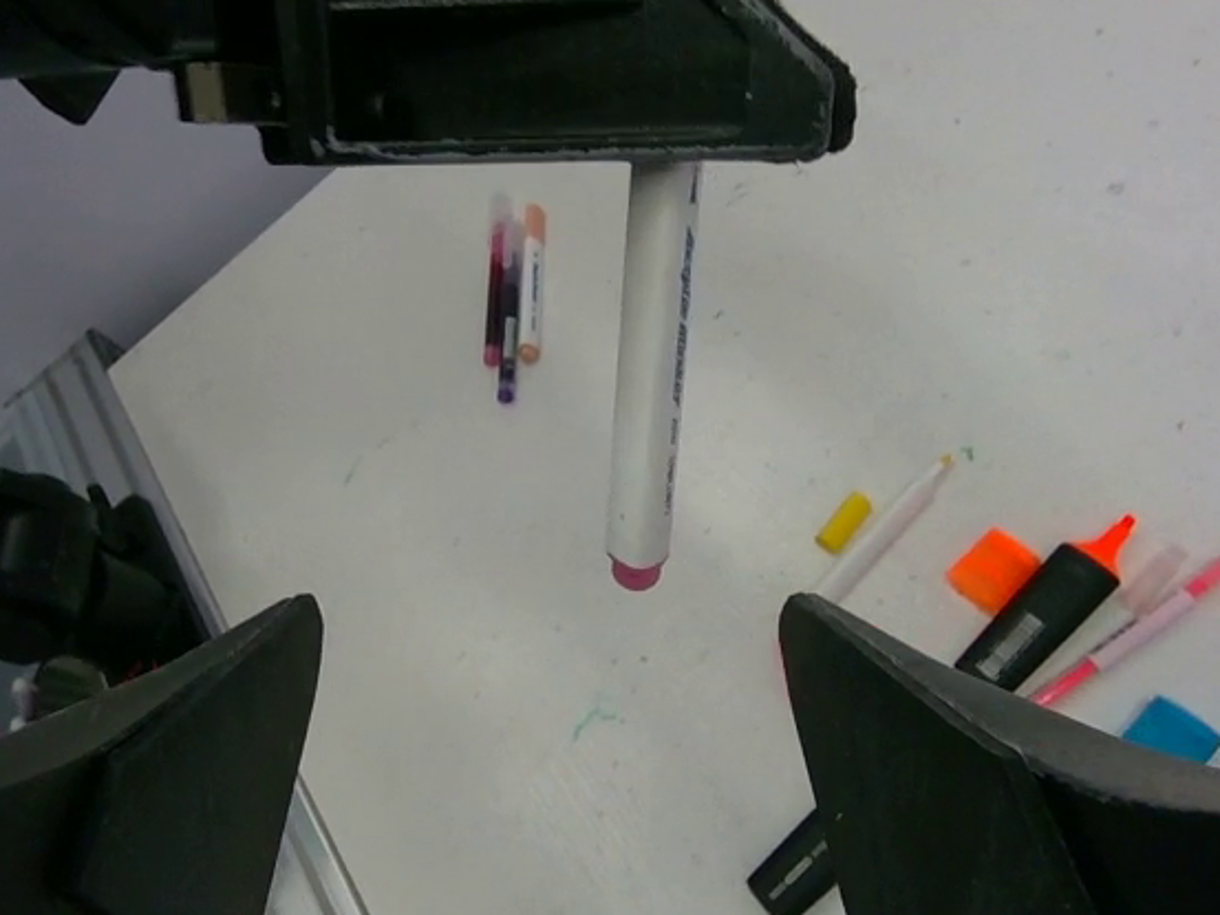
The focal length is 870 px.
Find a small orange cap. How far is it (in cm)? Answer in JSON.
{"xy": [993, 569], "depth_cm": 38.3}
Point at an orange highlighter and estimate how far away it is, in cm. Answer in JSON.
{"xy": [1077, 578], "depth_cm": 36.4}
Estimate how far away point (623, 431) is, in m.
0.16
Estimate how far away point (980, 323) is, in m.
0.45
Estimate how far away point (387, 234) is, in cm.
64.3
